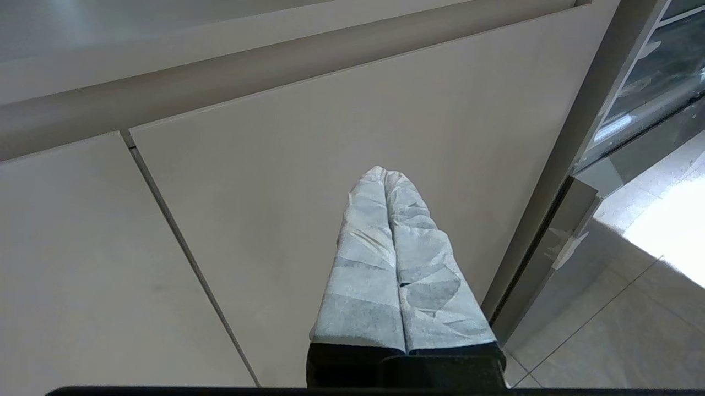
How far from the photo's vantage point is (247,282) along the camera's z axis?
0.306 m

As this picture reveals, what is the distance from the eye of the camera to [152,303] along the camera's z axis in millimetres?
256

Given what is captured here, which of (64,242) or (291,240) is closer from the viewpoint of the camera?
(64,242)

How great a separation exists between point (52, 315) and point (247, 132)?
161 mm

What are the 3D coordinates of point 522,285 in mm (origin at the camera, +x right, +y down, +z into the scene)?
(373, 181, 775)

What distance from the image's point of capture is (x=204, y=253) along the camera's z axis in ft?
0.847

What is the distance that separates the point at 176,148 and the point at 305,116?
3.33 inches

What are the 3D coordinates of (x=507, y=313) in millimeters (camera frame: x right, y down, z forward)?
(380, 270, 864)

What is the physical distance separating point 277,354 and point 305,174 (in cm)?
24.2

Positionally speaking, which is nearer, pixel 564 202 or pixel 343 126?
pixel 343 126

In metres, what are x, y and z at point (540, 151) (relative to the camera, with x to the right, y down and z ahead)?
(0.289, -0.077, 0.543)

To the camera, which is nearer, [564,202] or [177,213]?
[177,213]

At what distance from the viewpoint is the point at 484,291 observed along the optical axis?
2.706 ft

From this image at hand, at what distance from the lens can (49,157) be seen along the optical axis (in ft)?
0.557

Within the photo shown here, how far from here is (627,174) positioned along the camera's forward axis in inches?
23.91

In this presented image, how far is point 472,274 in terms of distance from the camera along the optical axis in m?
0.690

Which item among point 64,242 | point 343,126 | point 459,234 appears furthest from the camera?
point 459,234

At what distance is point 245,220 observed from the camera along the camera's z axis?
265 mm

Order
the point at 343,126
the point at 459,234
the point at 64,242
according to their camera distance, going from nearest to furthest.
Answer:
1. the point at 64,242
2. the point at 343,126
3. the point at 459,234

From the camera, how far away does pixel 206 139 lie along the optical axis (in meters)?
0.211

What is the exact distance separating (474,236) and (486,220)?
3.2 cm

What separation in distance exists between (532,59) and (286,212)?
0.997 feet

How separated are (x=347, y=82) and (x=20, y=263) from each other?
21.7cm
